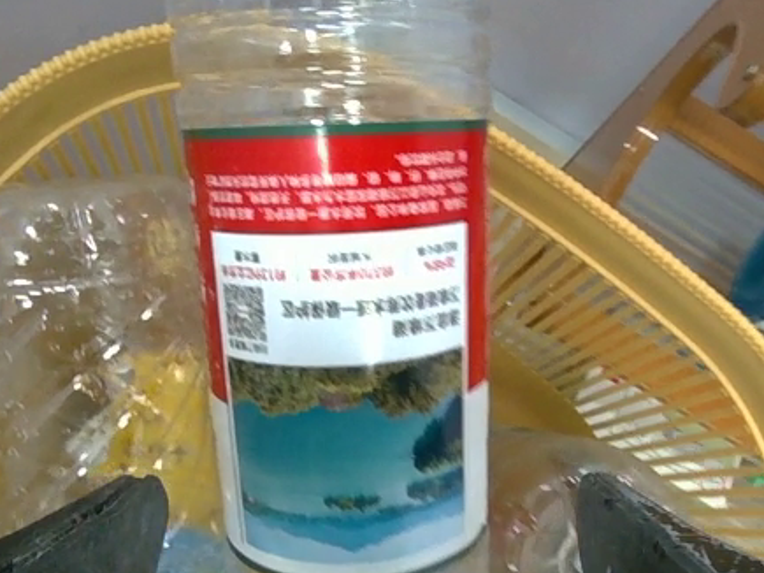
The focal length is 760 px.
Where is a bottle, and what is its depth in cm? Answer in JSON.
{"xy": [331, 41], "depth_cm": 13.1}
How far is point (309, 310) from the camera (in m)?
0.139
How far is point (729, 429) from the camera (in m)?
0.219
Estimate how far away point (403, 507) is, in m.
0.152
